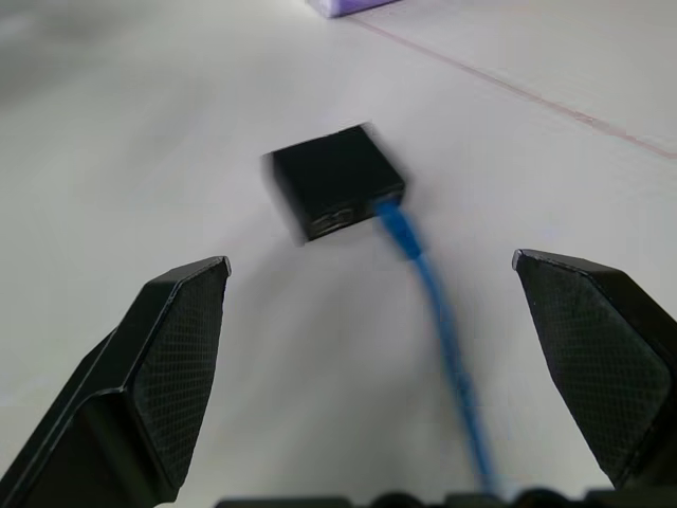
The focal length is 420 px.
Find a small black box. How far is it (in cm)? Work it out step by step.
Pixel: (330, 177)
Edge pixels: (286, 198), (387, 160)
Size in pixels = √((387 − 286)² + (198 − 160)²) = 108 px
Real size ≈ 5.1 cm
Depth = focal length × real size / size in pixels = 420 × 5.1 / 108 = 19.8 cm
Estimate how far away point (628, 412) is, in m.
0.065
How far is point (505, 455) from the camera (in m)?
0.135
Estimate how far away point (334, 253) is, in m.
0.182
